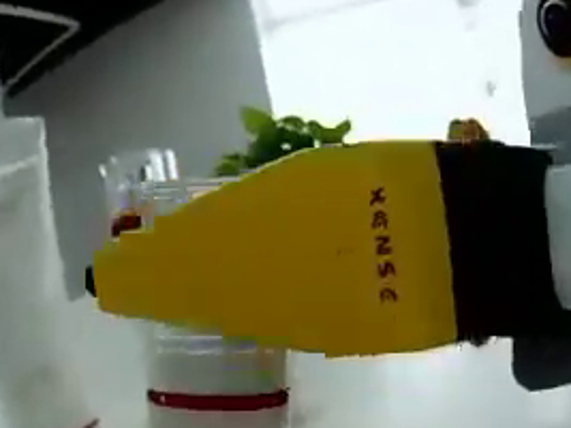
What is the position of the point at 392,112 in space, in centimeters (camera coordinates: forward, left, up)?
(237.6, -57.6, 56.6)

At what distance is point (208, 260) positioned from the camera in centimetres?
6.2

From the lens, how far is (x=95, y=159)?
308.6cm

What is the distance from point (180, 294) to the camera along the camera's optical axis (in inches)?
2.55

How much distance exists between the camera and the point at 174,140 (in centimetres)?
282.9

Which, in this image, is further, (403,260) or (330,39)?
(330,39)

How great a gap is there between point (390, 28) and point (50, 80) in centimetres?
257.4

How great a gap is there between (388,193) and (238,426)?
56 mm

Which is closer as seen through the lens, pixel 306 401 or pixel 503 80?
pixel 306 401

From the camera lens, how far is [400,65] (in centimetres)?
234.2

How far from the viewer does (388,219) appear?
56mm

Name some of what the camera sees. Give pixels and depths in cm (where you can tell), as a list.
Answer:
- red-capped bottle (131, 208)
- tall white tube (28, 319): 16.9 cm

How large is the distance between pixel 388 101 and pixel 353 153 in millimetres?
2468

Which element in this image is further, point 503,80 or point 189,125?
point 189,125

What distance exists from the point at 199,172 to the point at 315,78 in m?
0.90

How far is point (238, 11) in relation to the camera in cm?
263.4

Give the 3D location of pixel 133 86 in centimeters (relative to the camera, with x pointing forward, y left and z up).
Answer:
(293.4, 98.2, 92.0)

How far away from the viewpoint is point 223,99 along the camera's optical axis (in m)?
2.69
